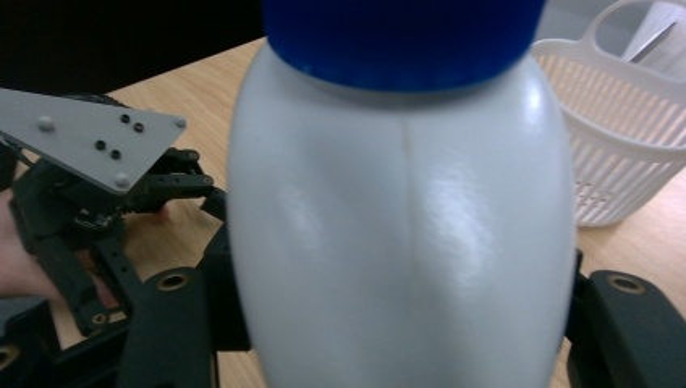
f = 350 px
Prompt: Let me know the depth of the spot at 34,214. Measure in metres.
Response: 0.174 m.

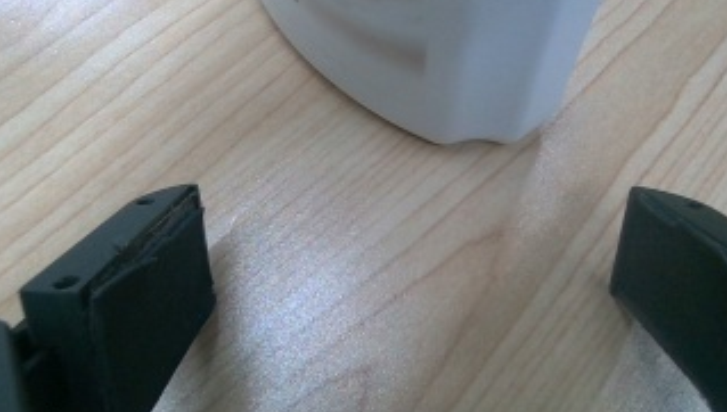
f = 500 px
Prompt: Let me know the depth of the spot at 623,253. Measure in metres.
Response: 0.088 m.

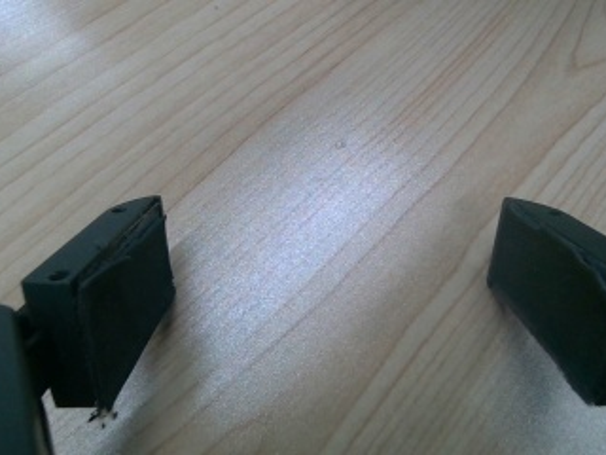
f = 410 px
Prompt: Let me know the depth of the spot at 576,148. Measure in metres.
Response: 0.122 m.

